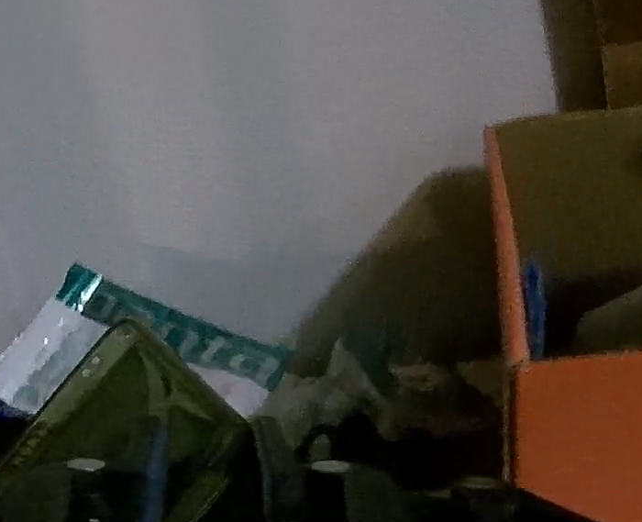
Which is nearer to the camera, would you say: pixel (608, 161) or pixel (348, 323)? Answer in JSON.
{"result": "pixel (608, 161)"}

Verify: pixel (397, 175) has smaller depth from the camera than pixel (624, 121). Answer in JSON.
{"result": false}

I want to know how far the white panel seen at (152, 19) is from the camera. Answer in mm. Answer in JSON.
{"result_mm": 329}

Let me know the depth of pixel (36, 244). Answer in mm. Answer in JSON.
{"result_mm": 383}

camera to pixel (16, 216) distance pls
Answer in mm. Answer in JSON.
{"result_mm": 378}

How far back from the lens is pixel (145, 23)? Answer in mm. Answer in JSON.
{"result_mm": 330}

